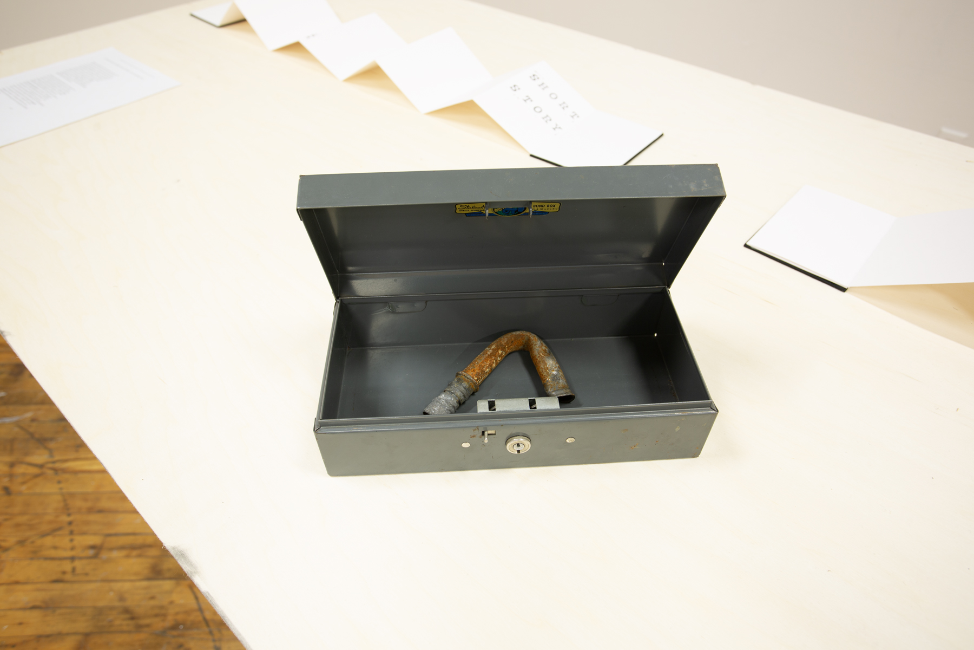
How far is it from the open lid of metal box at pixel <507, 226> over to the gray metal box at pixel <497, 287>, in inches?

around 2.6 inches

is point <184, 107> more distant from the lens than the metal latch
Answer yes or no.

yes

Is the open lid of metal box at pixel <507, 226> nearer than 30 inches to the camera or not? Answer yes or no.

yes

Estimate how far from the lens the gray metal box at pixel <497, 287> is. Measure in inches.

around 20.1 inches

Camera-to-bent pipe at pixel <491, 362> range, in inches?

around 19.7 inches

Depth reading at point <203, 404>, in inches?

around 18.8 inches

